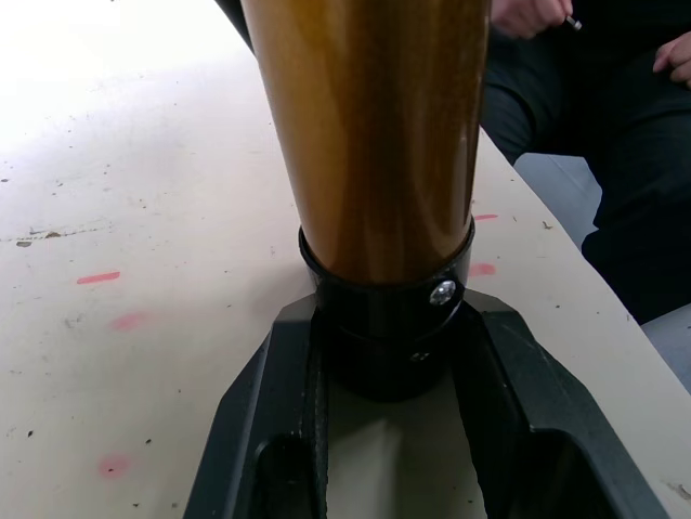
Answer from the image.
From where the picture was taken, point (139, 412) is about 9 cm away.
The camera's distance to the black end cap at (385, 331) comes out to 7 cm.
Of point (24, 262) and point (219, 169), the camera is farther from point (219, 169).
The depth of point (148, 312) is 11 cm.
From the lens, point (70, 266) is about 12 cm away.
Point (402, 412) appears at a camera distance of 9 cm.
